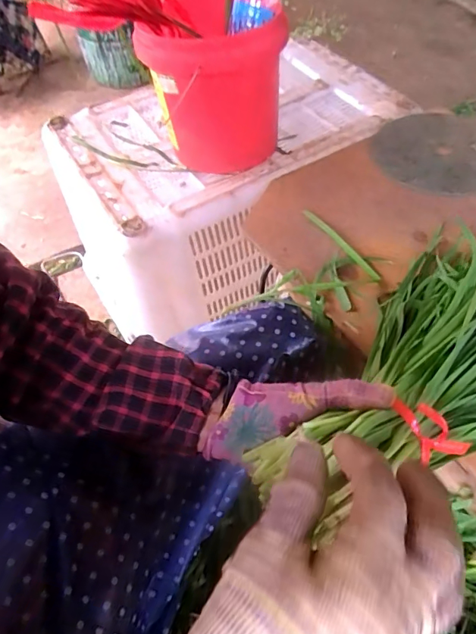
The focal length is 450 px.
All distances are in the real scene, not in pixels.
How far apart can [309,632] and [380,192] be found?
23.47 inches

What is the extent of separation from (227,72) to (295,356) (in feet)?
1.272

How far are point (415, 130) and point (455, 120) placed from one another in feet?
0.236

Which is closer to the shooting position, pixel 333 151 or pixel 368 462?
pixel 368 462

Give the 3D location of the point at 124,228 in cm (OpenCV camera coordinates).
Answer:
(-16.0, -12.6, 66.4)

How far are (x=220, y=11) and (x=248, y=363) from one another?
0.529m

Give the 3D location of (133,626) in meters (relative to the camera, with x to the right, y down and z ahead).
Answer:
(-0.075, 0.220, 0.319)

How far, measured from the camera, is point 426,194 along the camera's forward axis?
64.3 cm

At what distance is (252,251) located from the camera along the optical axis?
0.752 m

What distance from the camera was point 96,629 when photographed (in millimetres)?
291

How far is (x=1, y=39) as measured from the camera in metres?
1.535

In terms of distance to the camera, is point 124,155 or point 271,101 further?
point 124,155

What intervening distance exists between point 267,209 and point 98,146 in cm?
34.8

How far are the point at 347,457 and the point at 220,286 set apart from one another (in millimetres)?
577

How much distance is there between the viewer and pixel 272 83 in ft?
2.125

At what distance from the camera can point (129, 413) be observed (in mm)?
346

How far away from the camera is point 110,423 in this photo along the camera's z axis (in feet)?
1.150

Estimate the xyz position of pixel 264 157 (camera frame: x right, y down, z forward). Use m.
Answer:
(0.043, -0.252, 0.734)

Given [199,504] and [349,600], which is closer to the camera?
[349,600]

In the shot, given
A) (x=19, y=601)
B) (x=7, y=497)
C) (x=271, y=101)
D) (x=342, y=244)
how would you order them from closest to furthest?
(x=19, y=601) → (x=7, y=497) → (x=342, y=244) → (x=271, y=101)

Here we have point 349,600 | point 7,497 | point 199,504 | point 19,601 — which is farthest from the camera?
point 199,504

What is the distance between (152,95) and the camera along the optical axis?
0.890 metres

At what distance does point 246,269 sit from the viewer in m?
0.773
